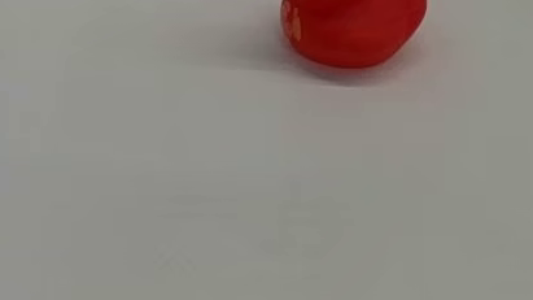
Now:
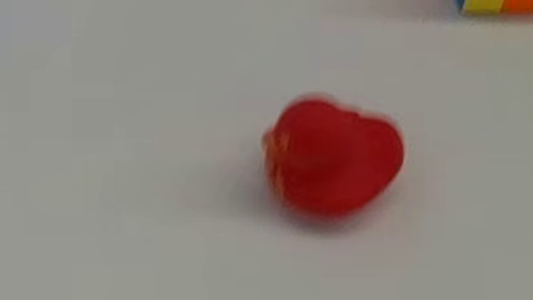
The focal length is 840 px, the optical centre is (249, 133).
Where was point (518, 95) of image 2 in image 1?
out of view
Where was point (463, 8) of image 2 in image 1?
out of view
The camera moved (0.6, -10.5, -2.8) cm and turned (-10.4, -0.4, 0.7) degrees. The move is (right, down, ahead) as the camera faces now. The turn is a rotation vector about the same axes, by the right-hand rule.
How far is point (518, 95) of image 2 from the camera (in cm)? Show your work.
Match in image 1: out of view, so can't triangulate
Depth by eye ≈ 35.0 cm
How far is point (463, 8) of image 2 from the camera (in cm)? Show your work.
Match in image 1: out of view, so can't triangulate
Depth by eye ≈ 37.5 cm
